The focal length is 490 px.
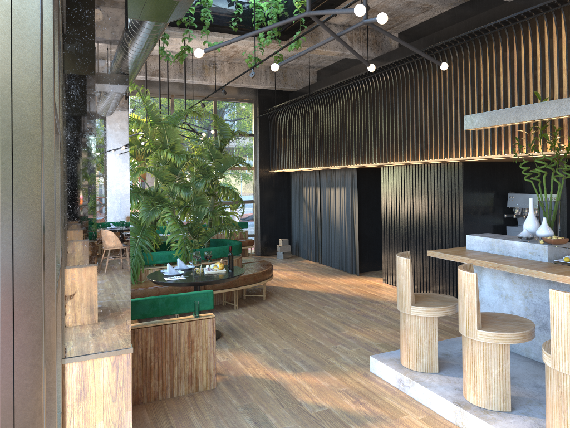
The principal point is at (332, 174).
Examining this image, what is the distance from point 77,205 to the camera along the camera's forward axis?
2.95 meters

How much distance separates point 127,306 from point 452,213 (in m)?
4.97

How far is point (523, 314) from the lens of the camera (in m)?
4.57

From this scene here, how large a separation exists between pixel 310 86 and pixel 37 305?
33.9 feet

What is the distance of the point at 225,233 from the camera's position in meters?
8.75

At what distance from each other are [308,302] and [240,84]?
18.7 ft

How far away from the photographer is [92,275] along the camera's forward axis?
2983mm

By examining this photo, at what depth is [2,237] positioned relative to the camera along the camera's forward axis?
0.95 meters

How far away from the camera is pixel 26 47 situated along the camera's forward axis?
113 centimetres

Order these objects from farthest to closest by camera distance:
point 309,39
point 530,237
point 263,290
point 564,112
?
point 309,39
point 263,290
point 530,237
point 564,112

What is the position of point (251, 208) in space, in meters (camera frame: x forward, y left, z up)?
(12.03, 1.97, -0.83)

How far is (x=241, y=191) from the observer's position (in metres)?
11.9

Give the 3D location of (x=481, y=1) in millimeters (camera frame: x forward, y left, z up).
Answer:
(7140, -2158, 2489)

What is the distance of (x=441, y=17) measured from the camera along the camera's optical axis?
791 centimetres

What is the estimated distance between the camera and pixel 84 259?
9.73 ft

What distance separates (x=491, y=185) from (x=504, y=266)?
303cm

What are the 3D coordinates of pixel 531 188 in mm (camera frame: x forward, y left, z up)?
(7309, -2946, -202)

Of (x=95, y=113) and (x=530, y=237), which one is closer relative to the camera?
(x=95, y=113)

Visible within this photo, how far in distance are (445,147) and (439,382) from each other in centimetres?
319

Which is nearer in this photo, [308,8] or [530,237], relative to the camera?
[308,8]

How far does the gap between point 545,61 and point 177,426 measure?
4741 millimetres

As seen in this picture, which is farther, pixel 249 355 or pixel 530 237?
pixel 249 355

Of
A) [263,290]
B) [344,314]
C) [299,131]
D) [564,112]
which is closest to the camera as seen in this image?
[564,112]
